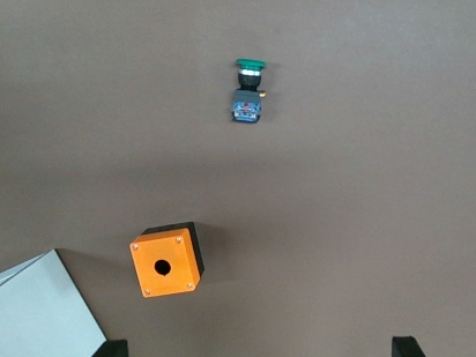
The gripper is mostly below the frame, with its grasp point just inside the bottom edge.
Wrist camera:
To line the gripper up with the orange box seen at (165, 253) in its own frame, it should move 14.7 cm left and 8.0 cm down.
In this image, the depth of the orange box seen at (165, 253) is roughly 58.0 cm.
